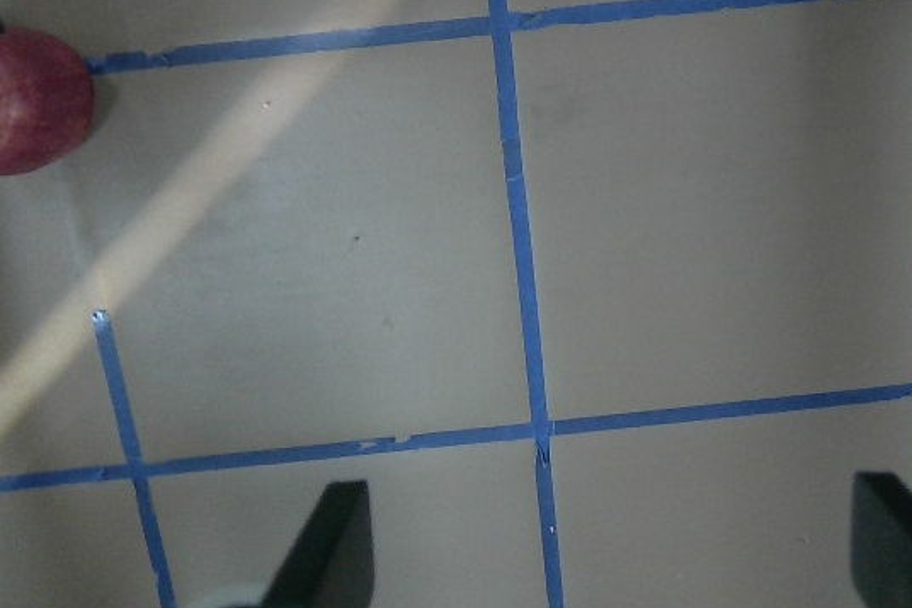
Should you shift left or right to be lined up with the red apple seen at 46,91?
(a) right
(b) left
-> (b)
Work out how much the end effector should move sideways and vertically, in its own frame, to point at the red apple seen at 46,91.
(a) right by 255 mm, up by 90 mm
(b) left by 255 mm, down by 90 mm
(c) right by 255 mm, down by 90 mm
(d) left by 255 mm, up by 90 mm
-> (d)
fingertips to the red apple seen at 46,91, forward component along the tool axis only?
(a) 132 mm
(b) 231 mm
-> (b)
